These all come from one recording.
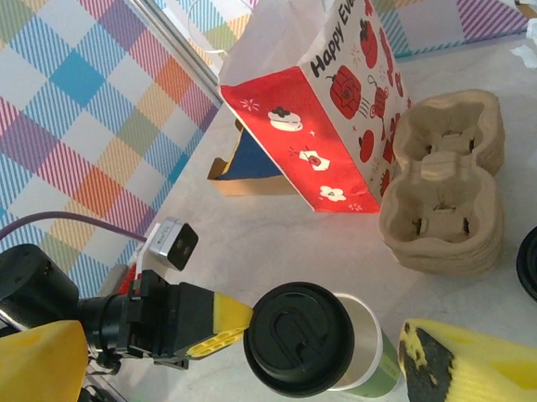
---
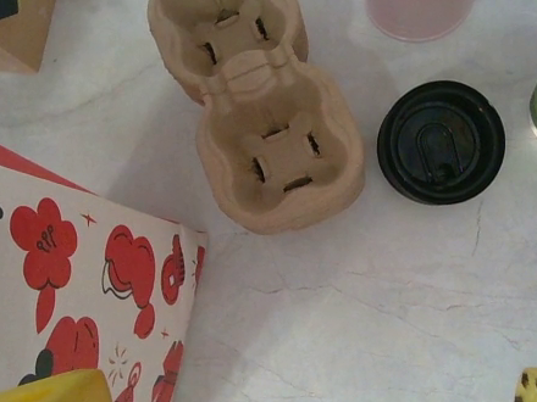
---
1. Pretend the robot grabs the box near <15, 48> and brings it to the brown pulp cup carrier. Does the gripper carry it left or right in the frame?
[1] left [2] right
[2] right
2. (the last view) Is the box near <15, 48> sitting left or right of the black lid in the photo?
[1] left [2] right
[1] left
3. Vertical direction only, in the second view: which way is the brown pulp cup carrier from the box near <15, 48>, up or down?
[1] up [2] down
[2] down
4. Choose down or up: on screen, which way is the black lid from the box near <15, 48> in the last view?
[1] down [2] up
[1] down
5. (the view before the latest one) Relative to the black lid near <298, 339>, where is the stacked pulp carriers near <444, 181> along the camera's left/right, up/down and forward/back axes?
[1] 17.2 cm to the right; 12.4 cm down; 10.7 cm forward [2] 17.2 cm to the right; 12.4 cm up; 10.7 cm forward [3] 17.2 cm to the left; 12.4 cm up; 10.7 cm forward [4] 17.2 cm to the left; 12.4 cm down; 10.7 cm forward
[2] 17.2 cm to the right; 12.4 cm up; 10.7 cm forward
